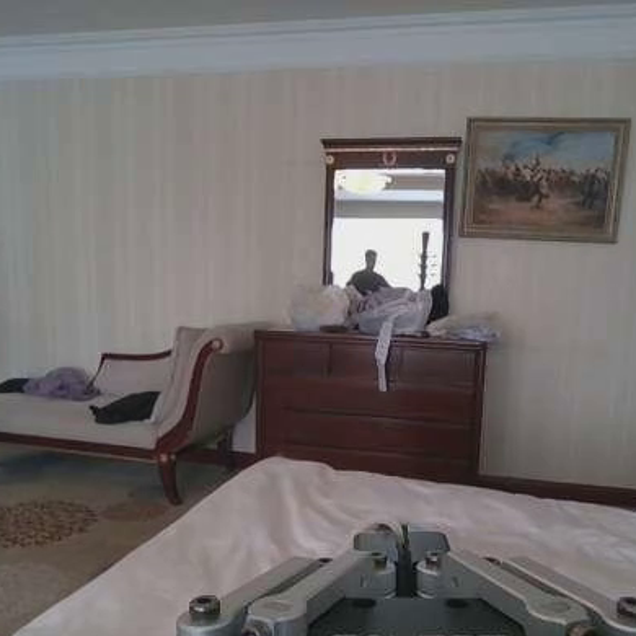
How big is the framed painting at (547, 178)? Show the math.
Physical size ≈ 79.8 cm
Edge pixels: (465, 175), (622, 181)
Size in the image = sqrt((622 - 465)^2 + (181 - 175)^2) = 157 px
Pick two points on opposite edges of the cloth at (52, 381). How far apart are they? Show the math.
Physical size ≈ 33.3 cm
Edge pixels: (32, 380), (90, 385)
Size in the image = sqrt((90 - 32)^2 + (385 - 380)^2) = 58 px
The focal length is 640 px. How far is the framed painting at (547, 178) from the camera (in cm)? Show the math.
Distance from the camera = focal length * physical size / size in the image = 640 * 79.8 / 157 = 325.3 cm
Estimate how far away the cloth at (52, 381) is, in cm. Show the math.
Distance from the camera = focal length * physical size / size in the image = 640 * 33.3 / 58 = 367.4 cm
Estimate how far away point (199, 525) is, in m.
1.34
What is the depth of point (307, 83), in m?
3.53
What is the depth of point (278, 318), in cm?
378.5
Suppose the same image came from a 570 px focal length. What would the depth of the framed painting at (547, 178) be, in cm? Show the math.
Distance from the camera = focal length * physical size / size in the image = 570 * 79.8 / 157 = 289.7 cm
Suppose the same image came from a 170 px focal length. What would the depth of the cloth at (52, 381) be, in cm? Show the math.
Distance from the camera = focal length * physical size / size in the image = 170 * 33.3 / 58 = 97.6 cm
